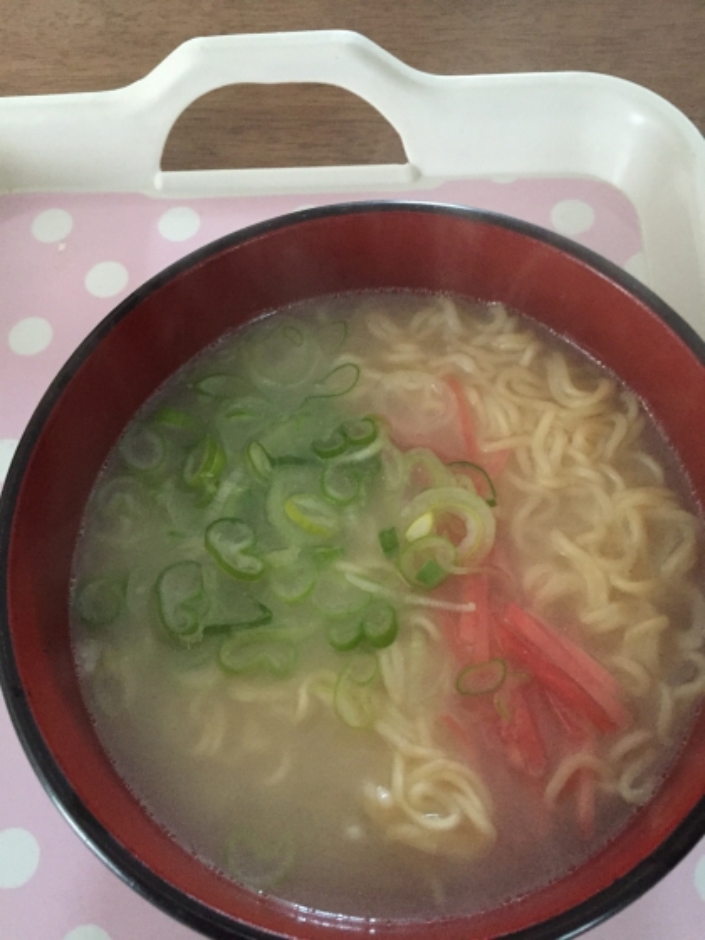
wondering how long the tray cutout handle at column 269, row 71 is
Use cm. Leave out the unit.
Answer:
9.5
